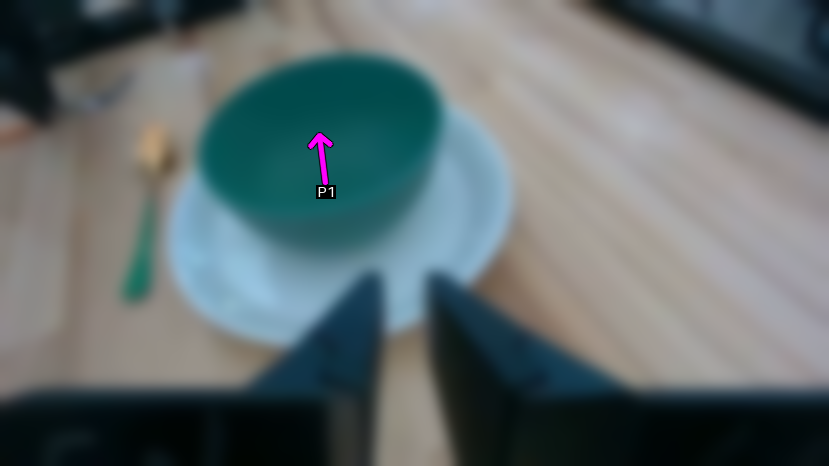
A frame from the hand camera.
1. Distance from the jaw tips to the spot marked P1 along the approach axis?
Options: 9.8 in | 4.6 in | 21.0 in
9.8 in
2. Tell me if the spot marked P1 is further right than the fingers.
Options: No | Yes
No
